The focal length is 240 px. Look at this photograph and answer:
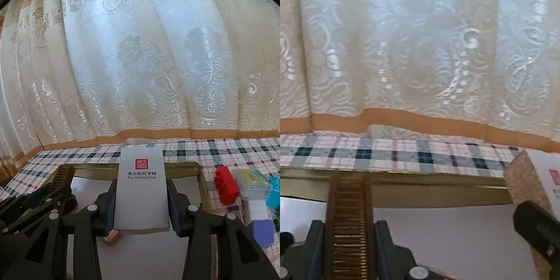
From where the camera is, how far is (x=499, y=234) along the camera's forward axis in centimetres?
22.1

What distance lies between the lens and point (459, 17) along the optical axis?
0.958 feet

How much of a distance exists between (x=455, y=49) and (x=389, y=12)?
10.4 centimetres

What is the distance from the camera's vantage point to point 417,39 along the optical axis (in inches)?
12.50

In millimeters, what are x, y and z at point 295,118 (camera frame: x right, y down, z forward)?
(-186, -37, 327)

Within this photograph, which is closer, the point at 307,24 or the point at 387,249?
the point at 387,249

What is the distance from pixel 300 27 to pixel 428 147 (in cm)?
24.7

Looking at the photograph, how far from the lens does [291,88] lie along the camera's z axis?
0.30 m

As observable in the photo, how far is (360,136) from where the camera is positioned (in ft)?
1.18

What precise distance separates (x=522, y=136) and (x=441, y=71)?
19.2 cm

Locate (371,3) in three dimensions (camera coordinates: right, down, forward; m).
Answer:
(-0.054, -0.193, 0.294)

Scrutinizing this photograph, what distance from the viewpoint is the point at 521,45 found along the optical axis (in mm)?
326

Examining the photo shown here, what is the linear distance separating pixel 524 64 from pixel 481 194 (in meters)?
0.23

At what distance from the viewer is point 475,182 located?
0.778ft

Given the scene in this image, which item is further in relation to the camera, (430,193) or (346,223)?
(430,193)

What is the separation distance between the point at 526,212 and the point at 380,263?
3.17 inches

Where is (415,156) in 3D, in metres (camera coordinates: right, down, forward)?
(-0.007, 0.023, 0.332)

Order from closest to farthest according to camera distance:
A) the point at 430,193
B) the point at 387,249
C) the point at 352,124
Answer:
the point at 387,249
the point at 430,193
the point at 352,124

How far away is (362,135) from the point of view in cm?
35.9

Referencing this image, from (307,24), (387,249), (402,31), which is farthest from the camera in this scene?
(402,31)

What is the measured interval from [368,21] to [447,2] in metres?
0.11

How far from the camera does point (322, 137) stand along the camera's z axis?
34.2 cm

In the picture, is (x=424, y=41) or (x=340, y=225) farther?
(x=424, y=41)
